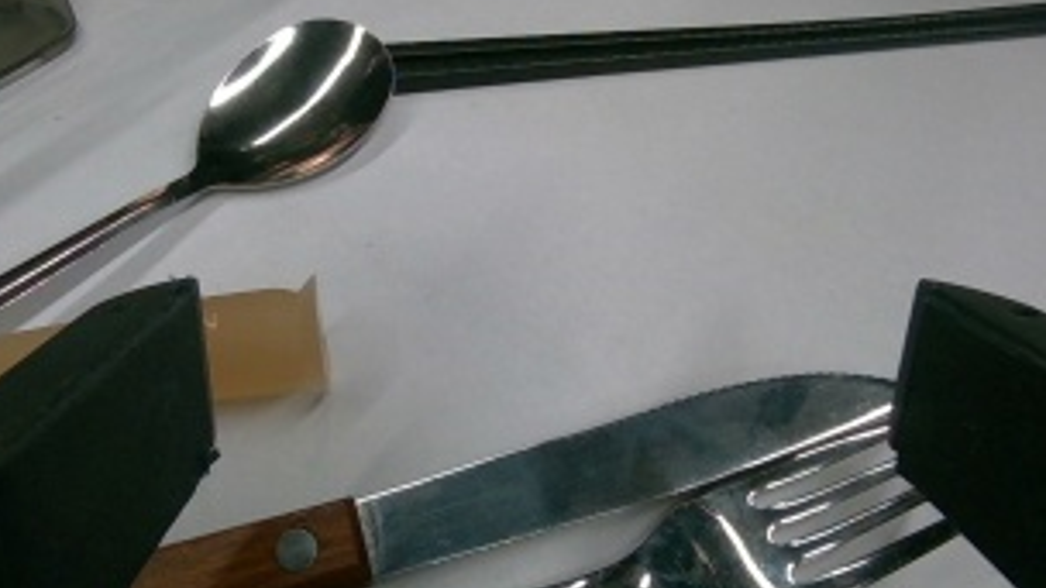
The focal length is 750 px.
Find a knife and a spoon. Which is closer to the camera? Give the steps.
Knife: pixel (225, 579), depth: about 10.7 cm
Spoon: pixel (294, 108), depth: about 16.6 cm
Compare the depths: 10.7 < 16.6
Closer: knife
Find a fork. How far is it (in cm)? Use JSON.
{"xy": [734, 551], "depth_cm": 11.9}
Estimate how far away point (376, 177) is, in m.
0.168
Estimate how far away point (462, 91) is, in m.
0.189
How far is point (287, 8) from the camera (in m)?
0.204
